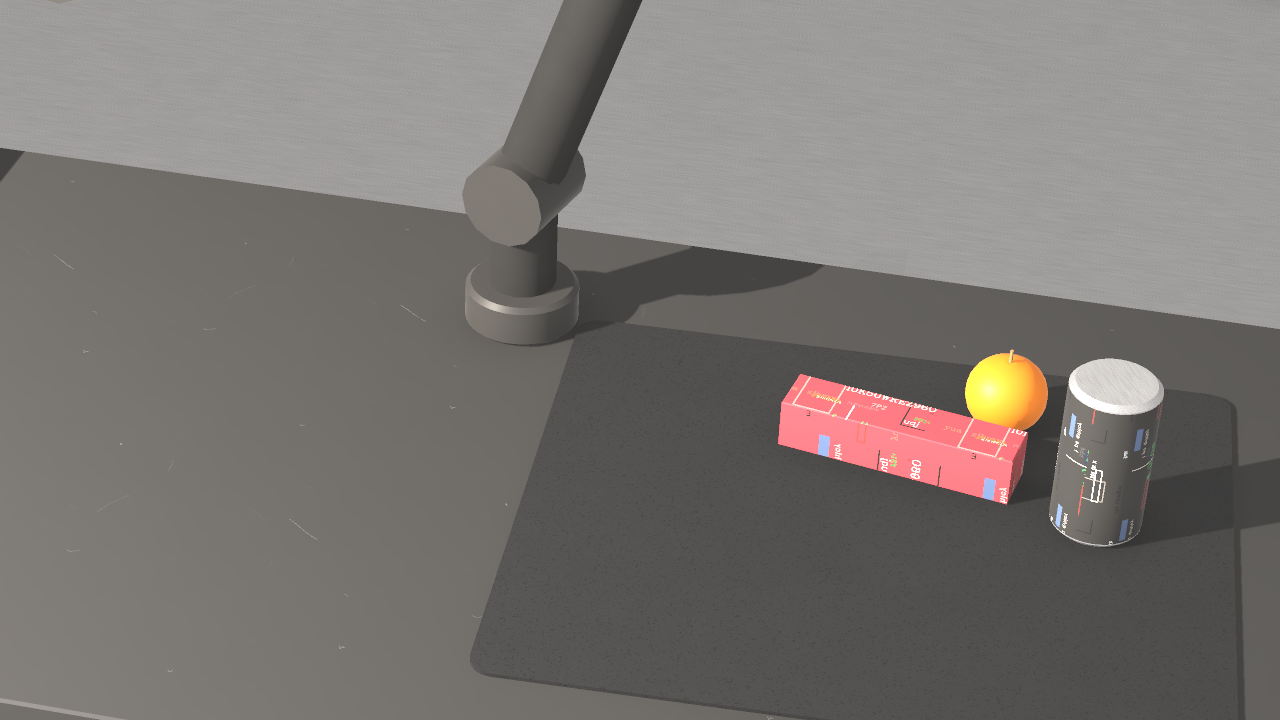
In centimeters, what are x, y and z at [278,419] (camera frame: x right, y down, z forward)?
(-26.8, 4.4, 210.8)

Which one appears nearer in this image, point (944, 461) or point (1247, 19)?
point (944, 461)

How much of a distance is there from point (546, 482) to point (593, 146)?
2.08m

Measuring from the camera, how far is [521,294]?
7.201 ft

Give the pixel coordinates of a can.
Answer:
[1106,452]

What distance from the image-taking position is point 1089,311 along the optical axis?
7.474 ft

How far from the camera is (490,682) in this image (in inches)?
73.61

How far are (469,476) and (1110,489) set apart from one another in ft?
1.50

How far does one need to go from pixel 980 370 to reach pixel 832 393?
0.371 feet

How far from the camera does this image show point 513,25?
14.435 feet

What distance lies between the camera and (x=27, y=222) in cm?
232.6

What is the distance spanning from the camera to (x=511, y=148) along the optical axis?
213.1 cm

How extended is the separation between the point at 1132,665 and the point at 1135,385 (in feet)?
0.65

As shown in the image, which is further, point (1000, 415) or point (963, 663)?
point (1000, 415)

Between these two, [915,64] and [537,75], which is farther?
[915,64]

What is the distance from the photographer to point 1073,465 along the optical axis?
1985 millimetres

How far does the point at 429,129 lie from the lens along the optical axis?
13.507ft

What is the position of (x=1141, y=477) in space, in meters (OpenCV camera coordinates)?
(0.351, 0.082, 1.986)
